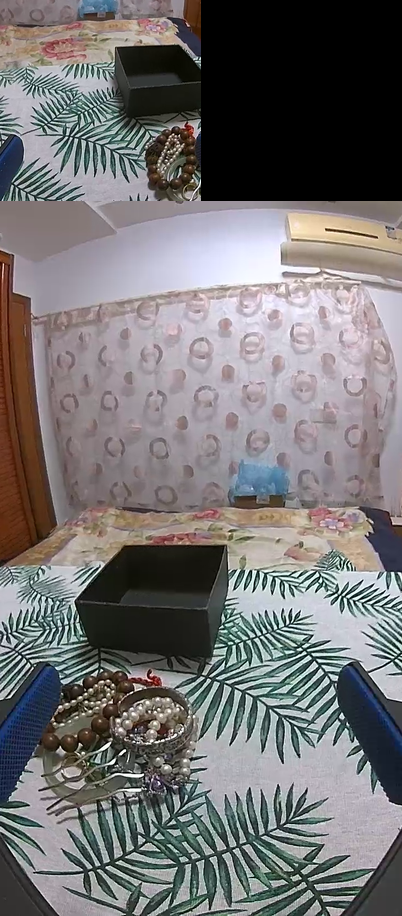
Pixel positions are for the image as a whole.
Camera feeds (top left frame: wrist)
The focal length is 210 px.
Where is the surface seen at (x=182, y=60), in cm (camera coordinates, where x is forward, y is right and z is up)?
(37.3, 15.2, 7.3)

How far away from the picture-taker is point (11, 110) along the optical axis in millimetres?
332

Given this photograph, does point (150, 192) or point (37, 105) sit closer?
point (150, 192)

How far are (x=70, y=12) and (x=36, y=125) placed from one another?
6.441ft

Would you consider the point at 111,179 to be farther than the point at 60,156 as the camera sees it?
No

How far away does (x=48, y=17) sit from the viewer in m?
2.020

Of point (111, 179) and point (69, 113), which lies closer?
point (111, 179)

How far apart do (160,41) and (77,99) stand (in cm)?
103.7

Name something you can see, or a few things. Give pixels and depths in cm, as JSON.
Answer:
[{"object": "palm-leaf cloth", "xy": [75, 144], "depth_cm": 28.1}, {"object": "bed", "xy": [75, 42], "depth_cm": 122.7}]

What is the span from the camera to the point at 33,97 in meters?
0.360

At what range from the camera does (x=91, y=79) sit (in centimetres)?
40.0

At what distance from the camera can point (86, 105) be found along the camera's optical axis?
341 millimetres

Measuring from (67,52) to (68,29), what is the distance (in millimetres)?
338

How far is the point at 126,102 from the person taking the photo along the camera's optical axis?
1.013 feet

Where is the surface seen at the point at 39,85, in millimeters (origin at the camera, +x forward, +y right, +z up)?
(388, -114, 27)

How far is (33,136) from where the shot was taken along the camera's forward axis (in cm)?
29.1

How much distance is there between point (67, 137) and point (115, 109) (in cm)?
8.8

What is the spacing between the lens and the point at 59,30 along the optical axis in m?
1.371
